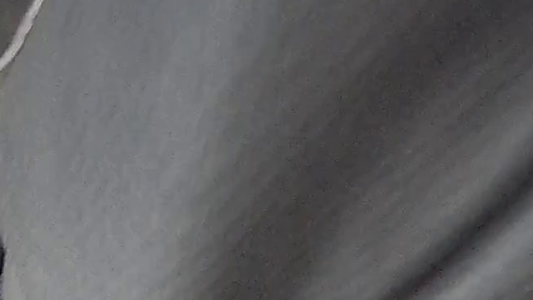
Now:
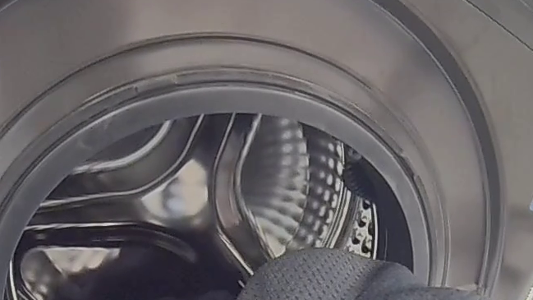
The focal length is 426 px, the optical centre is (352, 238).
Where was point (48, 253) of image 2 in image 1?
out of view
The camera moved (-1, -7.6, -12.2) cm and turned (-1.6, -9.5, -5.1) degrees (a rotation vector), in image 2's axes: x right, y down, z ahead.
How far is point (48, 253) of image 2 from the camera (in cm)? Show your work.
In image 1: out of view, so can't triangulate
Depth by eye: about 45.0 cm
